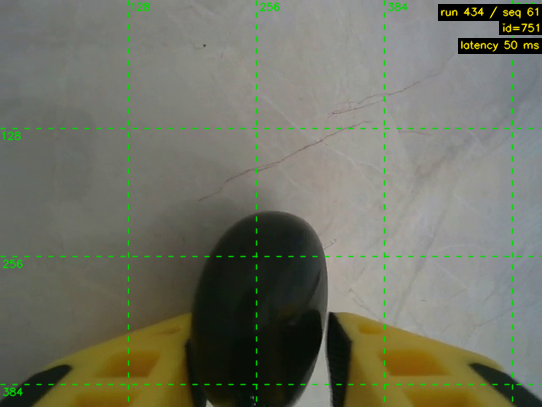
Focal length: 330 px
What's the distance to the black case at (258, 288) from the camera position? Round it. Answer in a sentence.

The estimated depth of the black case at (258, 288) from the camera is 7 centimeters.

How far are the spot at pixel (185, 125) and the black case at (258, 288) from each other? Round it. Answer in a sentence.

The 3D distance between the spot at pixel (185, 125) and the black case at (258, 288) comes to 5 centimeters.

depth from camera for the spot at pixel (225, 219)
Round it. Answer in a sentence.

The estimated depth of the spot at pixel (225, 219) from the camera is 9 centimeters.

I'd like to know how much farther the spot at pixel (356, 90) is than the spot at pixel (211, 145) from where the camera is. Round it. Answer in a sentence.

The spot at pixel (356, 90) is more remote from the camera than the spot at pixel (211, 145) by 3 centimeters.

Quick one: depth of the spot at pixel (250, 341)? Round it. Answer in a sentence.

Seen from the camera, the spot at pixel (250, 341) lies at a depth of 6 centimeters.

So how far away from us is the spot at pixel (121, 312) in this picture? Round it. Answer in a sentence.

In camera coordinates, the spot at pixel (121, 312) has a depth of 8 centimeters.

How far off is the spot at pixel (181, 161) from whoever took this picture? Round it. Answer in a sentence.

The spot at pixel (181, 161) is at a depth of 8 centimeters.

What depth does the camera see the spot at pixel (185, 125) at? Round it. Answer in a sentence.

The estimated depth of the spot at pixel (185, 125) from the camera is 8 centimeters.

